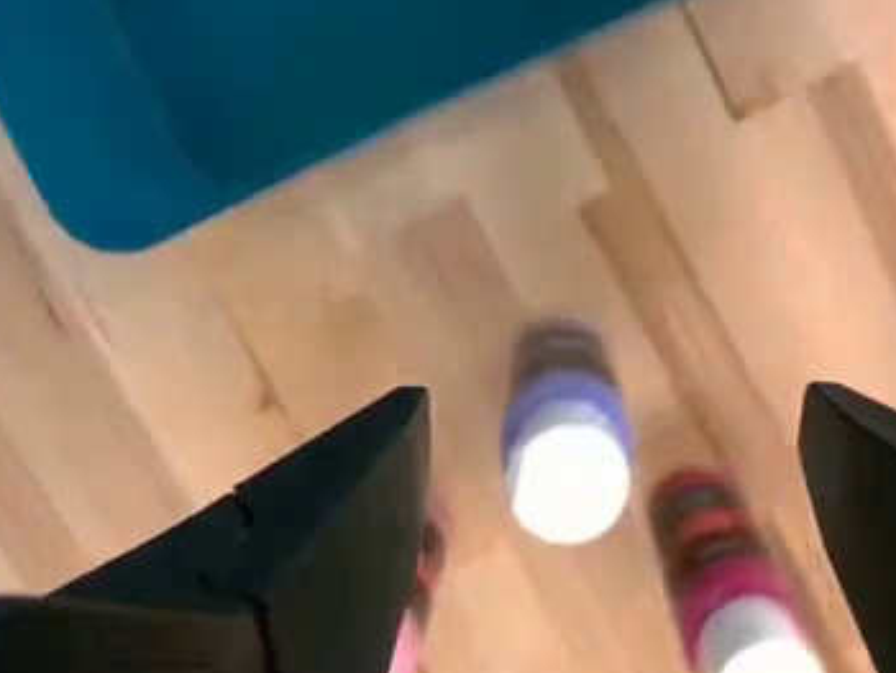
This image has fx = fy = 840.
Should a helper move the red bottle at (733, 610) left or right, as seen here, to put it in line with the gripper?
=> left
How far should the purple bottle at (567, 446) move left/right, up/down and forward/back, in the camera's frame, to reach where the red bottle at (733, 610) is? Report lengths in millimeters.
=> right: 42 / down: 46 / forward: 25
